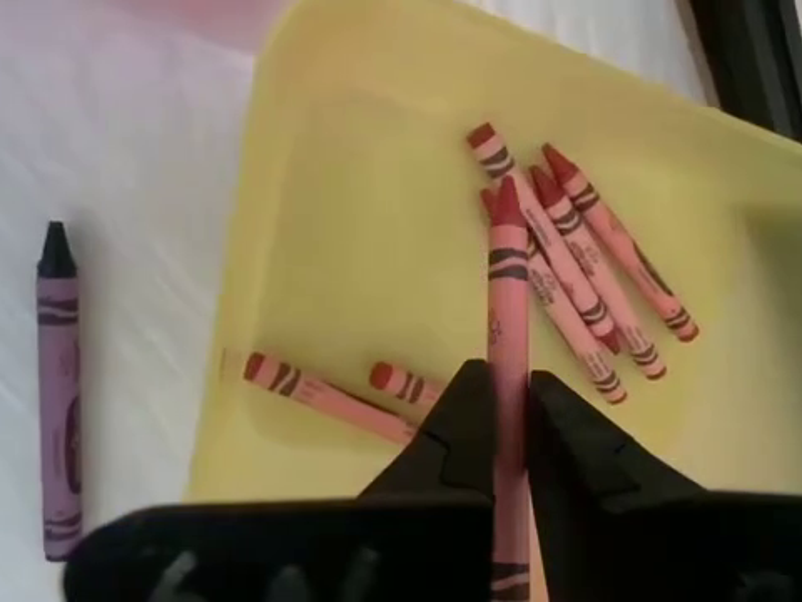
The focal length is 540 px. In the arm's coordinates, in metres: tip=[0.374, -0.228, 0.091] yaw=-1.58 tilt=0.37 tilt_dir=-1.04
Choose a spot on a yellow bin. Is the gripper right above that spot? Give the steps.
Yellow bin: pixel (370, 218)
Going straight down, the gripper lands at: (426, 328)
Error right in the image ≈ -0.017 m
Error up in the image ≈ 0.034 m
Image right, in the arm's axes = (cos(yaw), sin(yaw)) = (cos(-1.58), sin(-1.58)) = (-0.009, -1.000)
Image up, in the arm's axes = (-sin(yaw), cos(yaw)) = (1.000, -0.009)
Move = error right × image right + error up × image up = -0.017 × (-0.009, -1.000) + 0.034 × (1.000, -0.009) = (0.034, 0.017) m
New position = tip + move = (0.374, -0.228) + (0.034, 0.017) = (0.408, -0.211) m
Distance to move = √(0.034² + 0.017²) = 0.038 m
Lined up (within 0.02 m)? 0.038 ≥ 0.02, so no
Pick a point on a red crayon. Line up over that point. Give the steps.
Red crayon: pixel (502, 286)
Going straight down, the gripper lands at: (426, 328)
Error right in the image ≈ -0.001 m
Error up in the image ≈ 0.022 m
Image right, in the arm's axes = (cos(yaw), sin(yaw)) = (cos(-1.58), sin(-1.58)) = (-0.009, -1.000)
Image up, in the arm's axes = (-sin(yaw), cos(yaw)) = (1.000, -0.009)
Move = error right × image right + error up × image up = -0.001 × (-0.009, -1.000) + 0.022 × (1.000, -0.009) = (0.022, 0.001) m
New position = tip + move = (0.374, -0.228) + (0.022, 0.001) = (0.396, -0.227) m
Distance to move = √(0.022² + 0.001²) = 0.022 m
Lined up before moving (within 0.02 m)? 0.022 ≥ 0.02, so no
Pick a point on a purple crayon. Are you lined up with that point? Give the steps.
Purple crayon: pixel (59, 393)
Going straight down, the gripper lands at: (426, 328)
Error right in the image ≈ -0.095 m
Error up in the image ≈ -0.007 m
Image right, in the arm's axes = (cos(yaw), sin(yaw)) = (cos(-1.58), sin(-1.58)) = (-0.009, -1.000)
Image up, in the arm's axes = (-sin(yaw), cos(yaw)) = (1.000, -0.009)
Move = error right × image right + error up × image up = -0.095 × (-0.009, -1.000) + (-0.007) × (1.000, -0.009) = (-0.006, 0.095) m
New position = tip + move = (0.374, -0.228) + (-0.006, 0.095) = (0.368, -0.133) m
Distance to move = √((-0.006)² + 0.095²) = 0.095 m
Lined up (within 0.02 m)? 0.095 ≥ 0.02, so no
